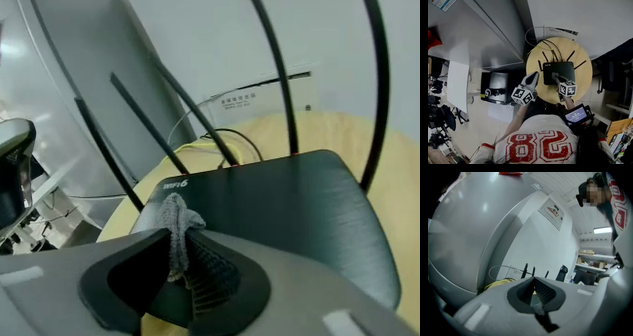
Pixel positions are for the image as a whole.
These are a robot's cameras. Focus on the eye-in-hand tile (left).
What's the distance from my viewpoint to the bunched grey cloth @ 175,223? Answer in a sentence.
Answer: That's 10.2 cm.
Which lies at the greater depth: the spot at pixel 235,230 or the spot at pixel 224,89? Answer in a sentence.
Answer: The more distant is the spot at pixel 224,89.
Looking at this photo, what's the depth of the spot at pixel 52,201? Tell me briefly.
Answer: Close to 108.9 cm.
How far do you reckon the spot at pixel 224,89 is from the spot at pixel 106,47? Tell me briefly.
Answer: Close to 39.3 cm.
Which is at less depth: the spot at pixel 106,47 or the spot at pixel 173,189? Answer in a sentence.
Answer: That's the spot at pixel 173,189.
